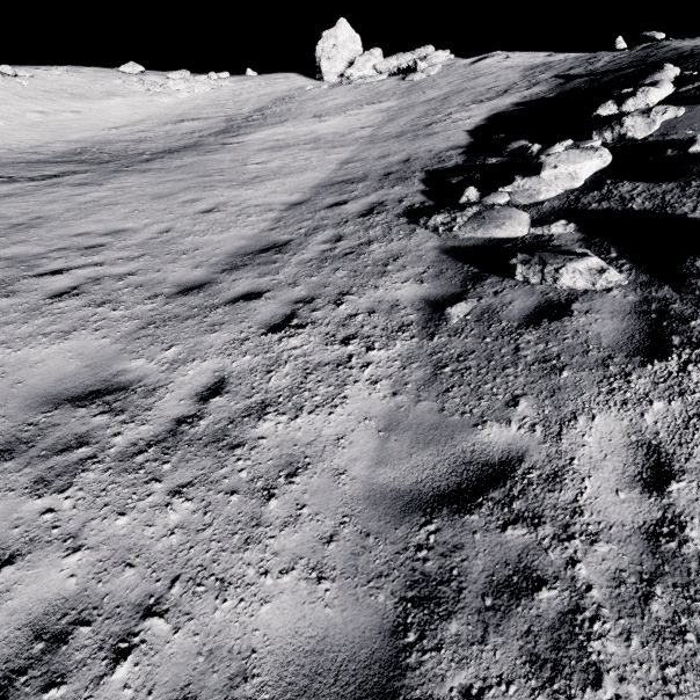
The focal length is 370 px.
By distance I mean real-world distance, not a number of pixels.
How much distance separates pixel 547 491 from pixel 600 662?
1.05m

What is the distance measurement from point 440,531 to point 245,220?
25.8 feet

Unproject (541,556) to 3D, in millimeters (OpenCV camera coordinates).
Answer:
(1349, 1458, 2652)

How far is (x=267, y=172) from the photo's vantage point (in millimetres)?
11772

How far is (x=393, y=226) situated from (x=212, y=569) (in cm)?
638

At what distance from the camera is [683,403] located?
10.6ft

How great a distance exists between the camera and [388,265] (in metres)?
6.09

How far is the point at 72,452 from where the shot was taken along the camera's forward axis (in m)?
3.58

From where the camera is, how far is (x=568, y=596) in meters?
2.45

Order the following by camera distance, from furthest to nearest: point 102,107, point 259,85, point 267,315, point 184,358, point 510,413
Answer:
1. point 259,85
2. point 102,107
3. point 267,315
4. point 184,358
5. point 510,413

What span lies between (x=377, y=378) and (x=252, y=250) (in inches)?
174

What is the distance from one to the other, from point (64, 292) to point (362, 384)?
554 centimetres

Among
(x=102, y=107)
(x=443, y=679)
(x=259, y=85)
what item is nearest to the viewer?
(x=443, y=679)

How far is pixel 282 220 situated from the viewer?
330 inches

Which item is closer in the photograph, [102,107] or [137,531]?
[137,531]

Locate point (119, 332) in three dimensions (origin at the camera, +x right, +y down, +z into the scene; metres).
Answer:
(-3.28, -0.26, 5.22)

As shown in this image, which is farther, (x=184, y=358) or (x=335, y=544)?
(x=184, y=358)

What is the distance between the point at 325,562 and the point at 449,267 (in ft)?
14.9

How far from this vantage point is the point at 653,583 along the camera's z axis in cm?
246

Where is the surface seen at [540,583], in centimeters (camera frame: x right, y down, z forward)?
(128, 156, 252)

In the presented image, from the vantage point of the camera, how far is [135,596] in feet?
8.49

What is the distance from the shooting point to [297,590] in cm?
261

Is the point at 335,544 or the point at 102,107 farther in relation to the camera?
the point at 102,107
